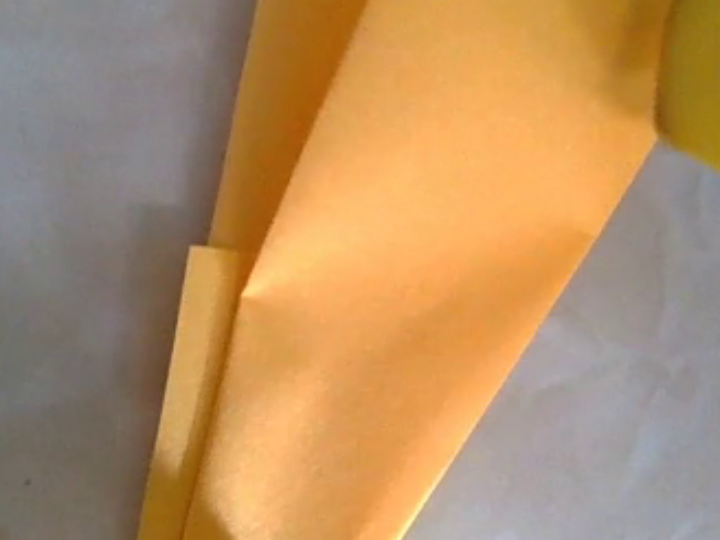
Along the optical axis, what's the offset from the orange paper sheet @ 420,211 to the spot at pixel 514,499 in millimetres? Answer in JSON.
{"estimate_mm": 27}
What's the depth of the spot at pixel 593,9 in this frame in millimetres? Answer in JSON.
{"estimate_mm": 88}
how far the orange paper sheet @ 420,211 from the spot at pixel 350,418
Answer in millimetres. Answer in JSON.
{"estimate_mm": 22}
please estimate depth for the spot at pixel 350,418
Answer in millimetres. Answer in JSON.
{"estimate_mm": 88}
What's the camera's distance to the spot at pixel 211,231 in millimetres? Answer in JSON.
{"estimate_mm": 80}
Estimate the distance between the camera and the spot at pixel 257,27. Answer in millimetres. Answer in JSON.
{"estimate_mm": 81}
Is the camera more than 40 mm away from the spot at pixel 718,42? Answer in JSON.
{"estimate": true}
